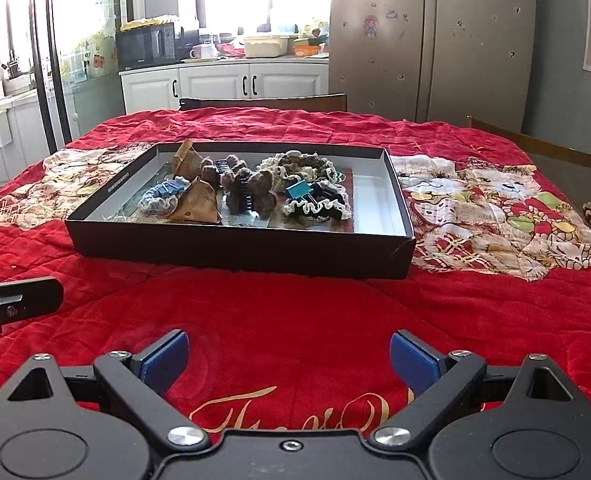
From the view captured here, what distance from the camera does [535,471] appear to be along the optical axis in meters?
0.038

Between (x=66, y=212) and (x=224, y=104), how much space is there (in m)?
0.621

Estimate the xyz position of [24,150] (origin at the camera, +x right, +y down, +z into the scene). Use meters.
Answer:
(-2.114, -0.719, 2.092)

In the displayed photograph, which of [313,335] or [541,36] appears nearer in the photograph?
[313,335]

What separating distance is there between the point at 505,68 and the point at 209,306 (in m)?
1.567

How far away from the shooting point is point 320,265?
279 millimetres

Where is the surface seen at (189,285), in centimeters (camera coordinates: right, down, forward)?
(-8.6, 3.7, 27.6)

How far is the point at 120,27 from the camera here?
176.6cm

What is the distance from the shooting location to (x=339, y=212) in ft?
1.083

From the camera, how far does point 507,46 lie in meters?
1.140

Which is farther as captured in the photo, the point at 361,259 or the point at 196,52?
the point at 196,52

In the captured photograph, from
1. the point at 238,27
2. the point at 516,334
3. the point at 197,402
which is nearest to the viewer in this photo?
the point at 197,402

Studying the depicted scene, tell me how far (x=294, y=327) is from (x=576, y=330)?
0.238 metres

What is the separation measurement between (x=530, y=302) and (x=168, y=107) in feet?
7.106

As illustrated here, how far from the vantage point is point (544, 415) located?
0.052m

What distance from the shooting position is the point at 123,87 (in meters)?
1.949

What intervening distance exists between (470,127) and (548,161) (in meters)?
0.201

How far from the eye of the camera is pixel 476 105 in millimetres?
1314

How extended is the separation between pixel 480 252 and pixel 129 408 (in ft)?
1.084

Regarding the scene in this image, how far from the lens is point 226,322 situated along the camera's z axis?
244mm

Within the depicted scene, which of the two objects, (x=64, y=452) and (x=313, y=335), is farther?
(x=313, y=335)

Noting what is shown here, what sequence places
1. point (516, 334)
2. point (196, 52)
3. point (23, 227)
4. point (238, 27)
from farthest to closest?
point (238, 27) → point (196, 52) → point (23, 227) → point (516, 334)

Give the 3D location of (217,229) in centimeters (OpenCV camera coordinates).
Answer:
(-6.1, -0.8, 27.2)
